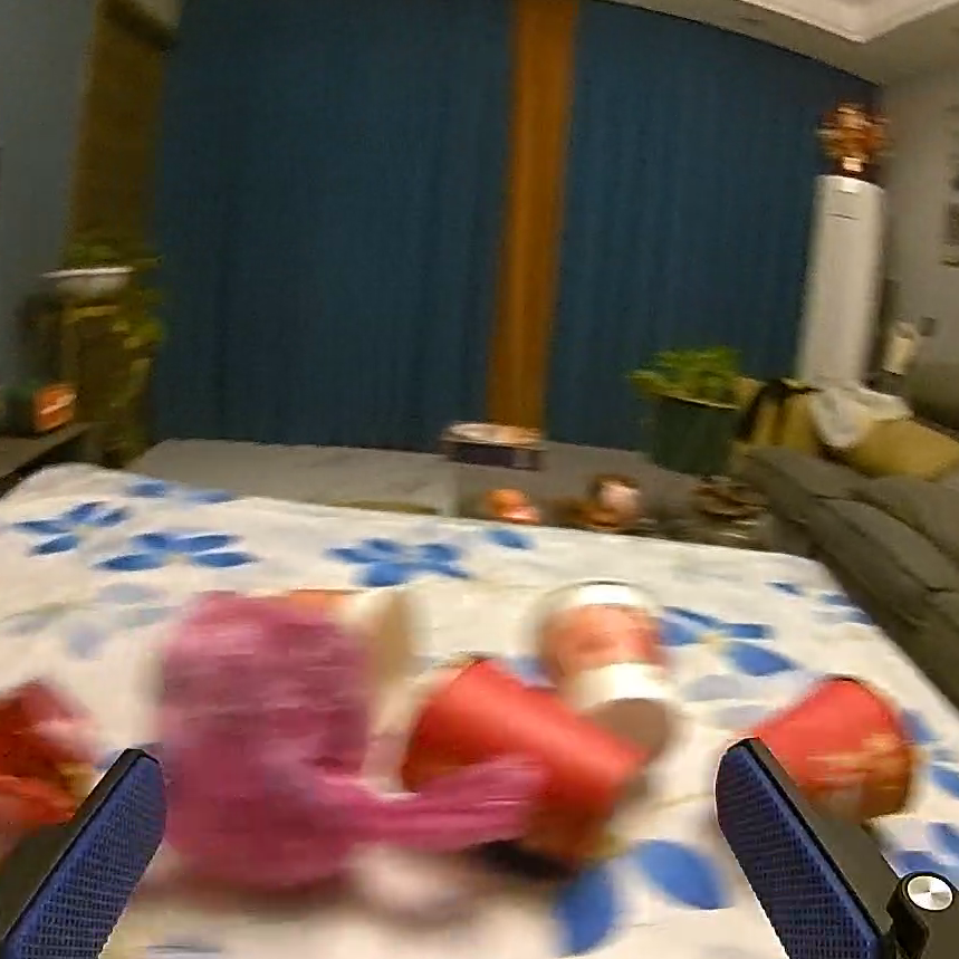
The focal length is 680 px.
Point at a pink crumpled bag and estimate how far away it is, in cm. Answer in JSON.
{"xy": [261, 738], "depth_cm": 21.3}
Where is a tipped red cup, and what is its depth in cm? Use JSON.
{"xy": [507, 749], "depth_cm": 24.3}
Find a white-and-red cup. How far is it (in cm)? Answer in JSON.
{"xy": [607, 660], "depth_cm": 29.7}
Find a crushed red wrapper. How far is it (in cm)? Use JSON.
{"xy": [5, 772], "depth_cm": 18.8}
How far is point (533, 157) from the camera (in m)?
2.781
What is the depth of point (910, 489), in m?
1.732
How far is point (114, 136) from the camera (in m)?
2.319
